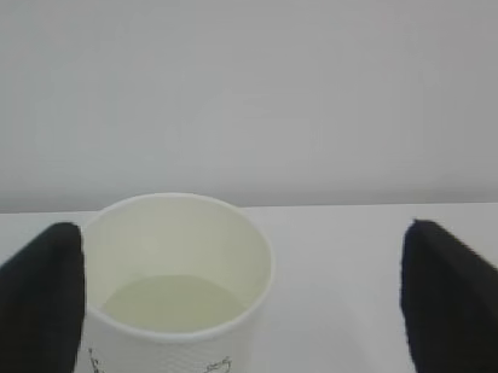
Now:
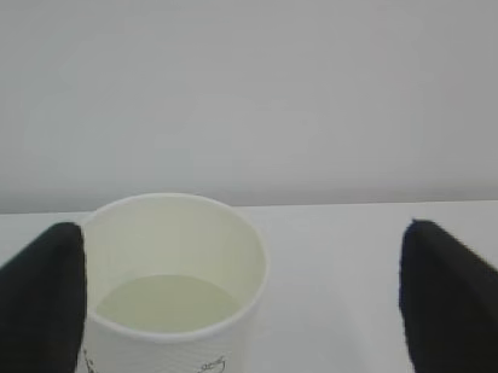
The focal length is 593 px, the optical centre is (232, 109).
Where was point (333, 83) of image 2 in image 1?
[337, 84]
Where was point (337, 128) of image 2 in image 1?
[342, 129]
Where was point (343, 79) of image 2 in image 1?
[348, 79]
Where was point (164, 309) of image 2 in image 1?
[169, 309]
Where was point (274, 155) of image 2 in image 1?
[279, 155]
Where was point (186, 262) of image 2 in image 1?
[191, 262]
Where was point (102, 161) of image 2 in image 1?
[106, 160]
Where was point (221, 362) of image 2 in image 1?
[227, 363]
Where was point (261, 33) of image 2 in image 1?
[266, 33]
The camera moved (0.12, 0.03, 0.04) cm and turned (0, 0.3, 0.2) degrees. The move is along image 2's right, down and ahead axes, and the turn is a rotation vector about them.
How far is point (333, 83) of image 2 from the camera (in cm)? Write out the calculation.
In image 1: (337, 84)
Lens distortion: small
With the camera's turn undone = (337, 84) rotated by (0, -0.3, -0.2) degrees = (334, 84)
Parallax in x = 334 - 333 = 1 px, too small to triangulate
Depth by eye: about 45.7 cm
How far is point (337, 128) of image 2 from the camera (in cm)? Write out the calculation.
In image 1: (342, 129)
Lens distortion: small
With the camera's turn undone = (342, 129) rotated by (0, -0.3, -0.2) degrees = (339, 129)
Parallax in x = 339 - 337 = 2 px, too small to triangulate
Depth by eye: about 47.6 cm
